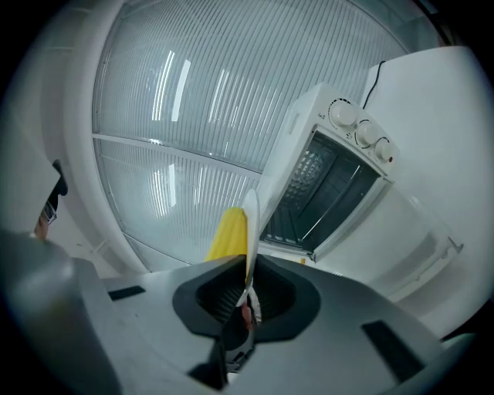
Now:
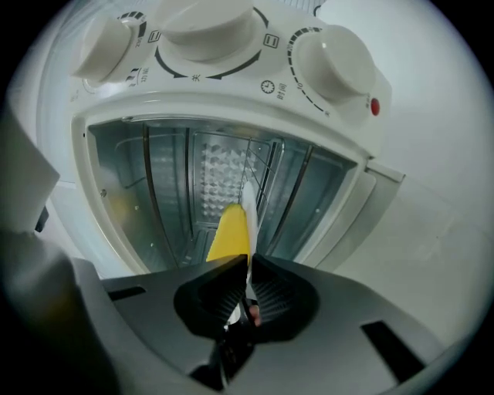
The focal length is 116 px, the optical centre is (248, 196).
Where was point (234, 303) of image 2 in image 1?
on the gripper
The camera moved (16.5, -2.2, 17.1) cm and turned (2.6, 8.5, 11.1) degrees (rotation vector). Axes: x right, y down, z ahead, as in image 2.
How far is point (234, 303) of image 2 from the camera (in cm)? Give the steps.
Same point in image 1: it moves with the camera, so can't triangulate
Estimated depth ≈ 8.0 cm
